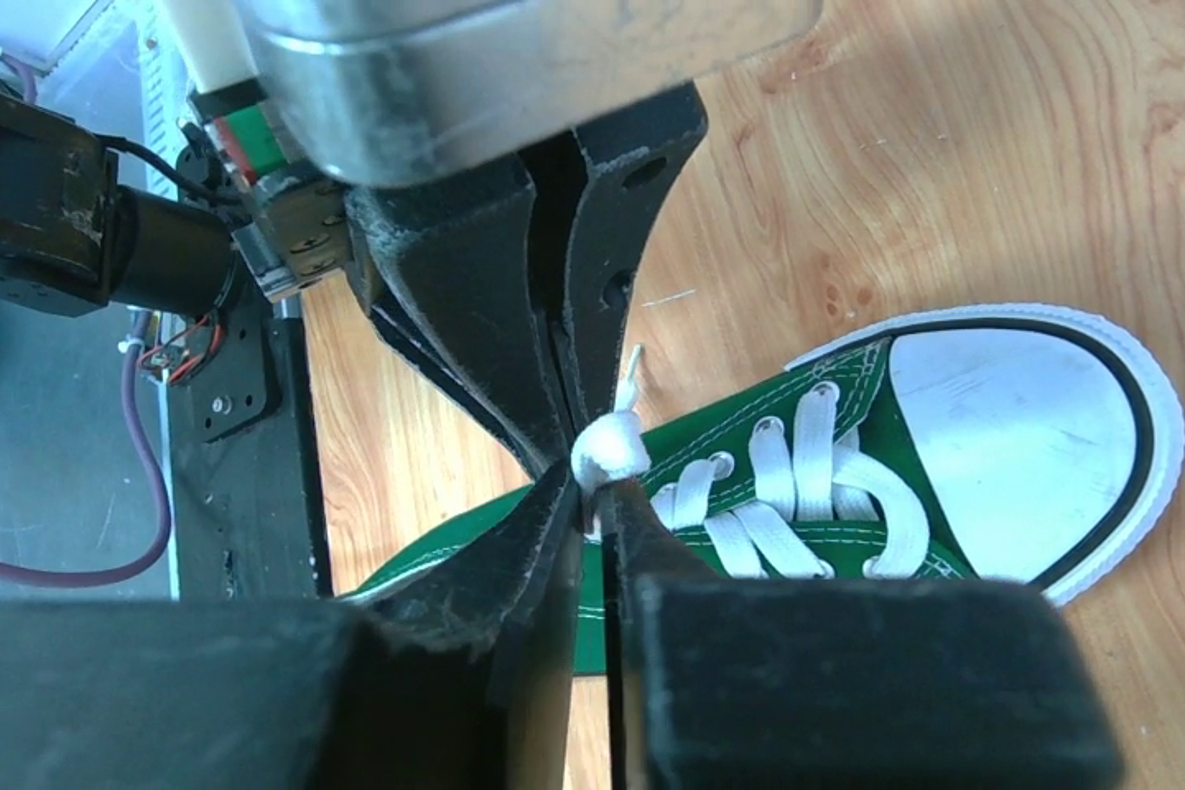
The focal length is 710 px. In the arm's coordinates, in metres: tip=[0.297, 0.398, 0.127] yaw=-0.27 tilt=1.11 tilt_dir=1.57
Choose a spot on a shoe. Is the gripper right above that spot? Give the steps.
Shoe: at (958, 448)
Going straight down, the gripper lands at: (692, 484)
Gap right in the picture ≈ 0.067 m
Gap up in the picture ≈ 0.007 m
Picture right, in the arm's axes = (cos(yaw), sin(yaw)) = (cos(-0.27), sin(-0.27)) = (0.964, -0.267)
Picture up, in the arm's axes = (-sin(yaw), cos(yaw)) = (0.267, 0.964)
Move = gap right * picture right + gap up * picture up = 0.067 * (0.964, -0.267) + 0.007 * (0.267, 0.964) = (0.066, -0.011) m
New position = tip + move = (0.297, 0.398) + (0.066, -0.011) = (0.363, 0.387) m
Length of the move = sqrt(0.066^2 + (-0.011)^2) = 0.067 m
Lined up (within 0.02 m)? 0.067 >= 0.02, so no
